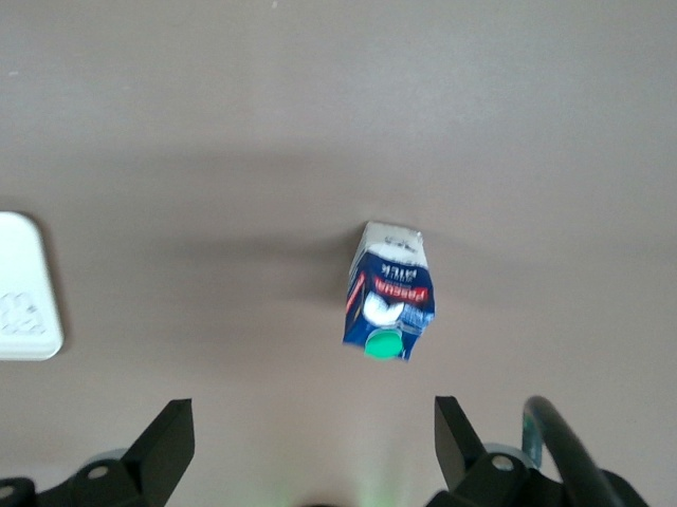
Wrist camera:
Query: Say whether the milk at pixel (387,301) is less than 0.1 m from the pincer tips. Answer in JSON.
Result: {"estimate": false}
